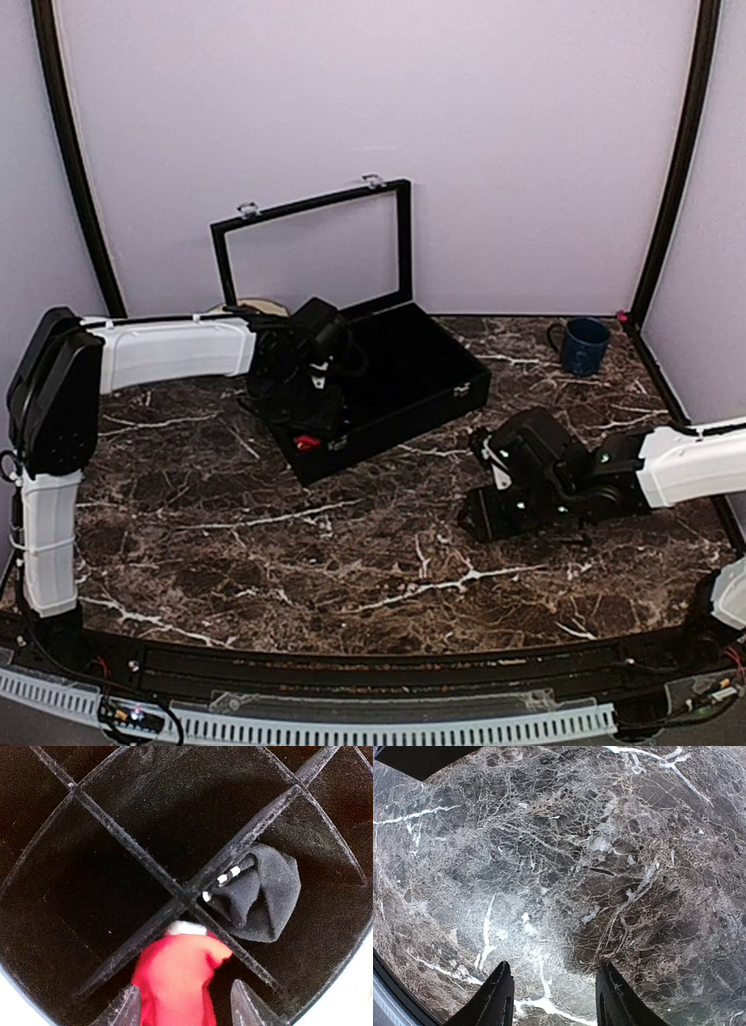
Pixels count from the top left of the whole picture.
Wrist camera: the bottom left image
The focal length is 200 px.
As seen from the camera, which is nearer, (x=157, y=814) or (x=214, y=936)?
(x=214, y=936)

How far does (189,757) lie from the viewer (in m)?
0.131

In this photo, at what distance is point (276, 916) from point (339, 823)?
0.128m

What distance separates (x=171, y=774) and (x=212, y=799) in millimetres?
37

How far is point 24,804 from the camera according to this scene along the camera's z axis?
12.7cm

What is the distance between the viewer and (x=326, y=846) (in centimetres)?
10.0

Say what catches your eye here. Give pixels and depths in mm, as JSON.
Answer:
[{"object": "socks", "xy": [175, 976], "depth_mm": 89}, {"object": "dividers", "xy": [131, 848], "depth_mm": 86}]

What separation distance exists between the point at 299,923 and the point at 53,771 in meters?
0.180

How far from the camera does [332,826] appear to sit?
87mm

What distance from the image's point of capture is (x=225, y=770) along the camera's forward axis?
0.125 meters

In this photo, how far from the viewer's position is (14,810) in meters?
0.126

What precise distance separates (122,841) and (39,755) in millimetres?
83

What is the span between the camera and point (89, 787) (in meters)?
0.085

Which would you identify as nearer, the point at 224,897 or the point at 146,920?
the point at 224,897

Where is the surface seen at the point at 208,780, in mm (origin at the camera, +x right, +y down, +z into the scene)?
(20, -78, 133)

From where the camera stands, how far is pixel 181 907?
90 millimetres

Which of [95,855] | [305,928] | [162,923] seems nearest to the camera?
[162,923]

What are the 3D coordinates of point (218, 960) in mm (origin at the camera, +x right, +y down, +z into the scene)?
(19, 36, 94)
